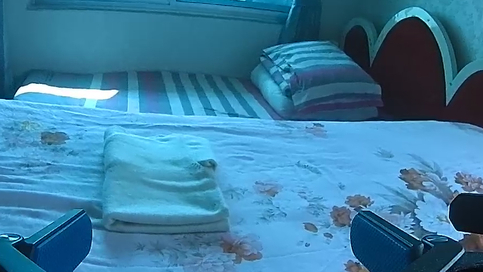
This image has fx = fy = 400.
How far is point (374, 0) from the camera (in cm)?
234.3
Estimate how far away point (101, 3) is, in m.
2.225
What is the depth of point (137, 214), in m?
0.539
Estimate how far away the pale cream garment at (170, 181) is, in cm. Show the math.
Physical size: about 18.5 cm
Endpoints: (102, 179), (217, 184)
Size in pixels = sqrt((217 - 102)^2 + (184 - 179)^2) = 115 px
Depth = focal length * physical size / size in pixels = 400 * 18.5 / 115 = 64.3 cm
